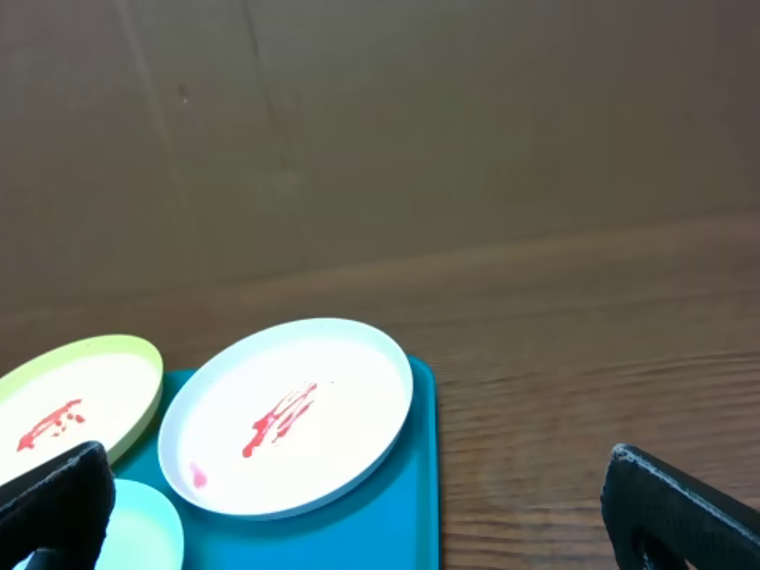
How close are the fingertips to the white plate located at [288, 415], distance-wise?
0.294 m.
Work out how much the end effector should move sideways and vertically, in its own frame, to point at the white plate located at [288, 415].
Left by 0.050 m, down by 0.175 m.
